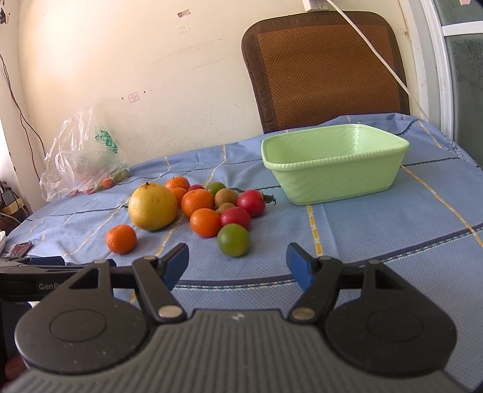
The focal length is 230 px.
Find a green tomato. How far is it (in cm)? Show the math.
Location: (234, 238)
Edge pixels: (233, 223), (233, 256)
Size in the image = 256 - 223 = 33 px
True size ≈ 2.8 cm
Distance from the camera = focal length · true size / size in the image = 230 · 2.8 / 33 = 19.5 cm
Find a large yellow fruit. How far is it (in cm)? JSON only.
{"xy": [153, 205], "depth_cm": 24.9}
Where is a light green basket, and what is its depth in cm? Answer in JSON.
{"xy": [321, 164], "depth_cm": 19.6}
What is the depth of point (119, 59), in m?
0.49
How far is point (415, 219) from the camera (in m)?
0.16
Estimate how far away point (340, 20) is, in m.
0.35
